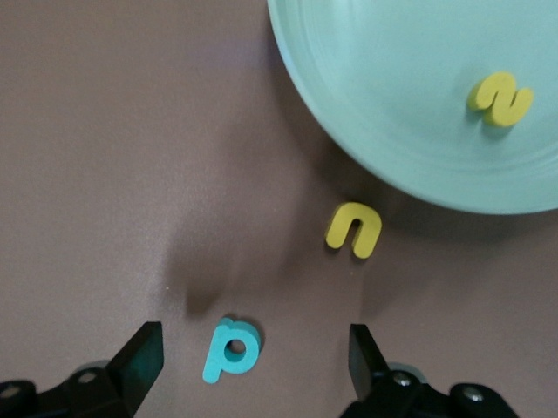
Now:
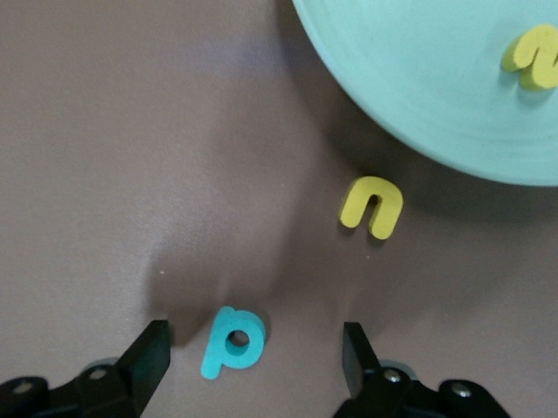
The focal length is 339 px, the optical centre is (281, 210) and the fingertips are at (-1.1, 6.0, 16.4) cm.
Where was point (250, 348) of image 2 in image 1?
[247, 355]
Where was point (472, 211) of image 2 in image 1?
[443, 232]
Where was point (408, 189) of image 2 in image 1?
[386, 213]
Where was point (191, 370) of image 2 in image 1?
[193, 375]
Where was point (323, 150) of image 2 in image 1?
[310, 177]
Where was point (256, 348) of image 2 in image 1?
[252, 355]
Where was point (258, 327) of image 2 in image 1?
[254, 337]
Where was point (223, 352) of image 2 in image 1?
[222, 359]
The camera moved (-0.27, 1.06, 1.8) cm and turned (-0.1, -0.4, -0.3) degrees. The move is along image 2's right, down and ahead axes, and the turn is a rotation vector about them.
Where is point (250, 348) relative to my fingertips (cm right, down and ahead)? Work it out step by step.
In image 1: (247, 355)
Lens distortion: small
Without the rotation = (247, 355) rotated by (0.1, 0.4, 0.3) degrees = (249, 354)
Disparity in y = 354 - 348 = 6 px, too small to triangulate
Depth by eye ≈ 15.0 cm
Right of the camera = (x - centre x) · depth / focal length = (250 - 281) · 15.0 / 339 = -1.4 cm
Down from the camera = (y - centre y) · depth / focal length = (348 - 210) · 15.0 / 339 = 6.1 cm
Offset = (right, down, depth) - fingertips = (-1.4, 6.1, 15.0) - (-1.1, 6.0, 16.4) = (-0.3, 0.1, -1.4) cm
Is that point where the fingertips would close? yes
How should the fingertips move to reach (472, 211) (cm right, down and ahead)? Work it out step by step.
In image 1: (443, 232)
Lens distortion: small
Without the rotation = (443, 232) rotated by (0.1, 0.4, 0.3) degrees = (446, 232)
Disparity in x = 446 - 472 = -26 px
Pixels from centre = 446 - 281 = 165 px
Depth = (focal length · move right - pixels from centre · move ahead) / disparity = (339 · (-0.27) - 165 · 1.8) / (-26) = (-91.53 - 297) / (-26) = -388.53 / (-26) = 14.9 cm
Right of the camera = (x - centre x) · depth / focal length = (472 - 281) · 14.9 / 339 = 8.4 cm
Down from the camera = (y - centre y) · depth / focal length = (211 - 210) · 14.9 / 339 = 0.0 cm
Offset = (right, down, depth) - fingertips = (8.4, 0.0, 14.9) - (-1.1, 6.0, 16.4) = (9.5, -6.0, -1.5) cm
Is that point where the fingertips would close? no
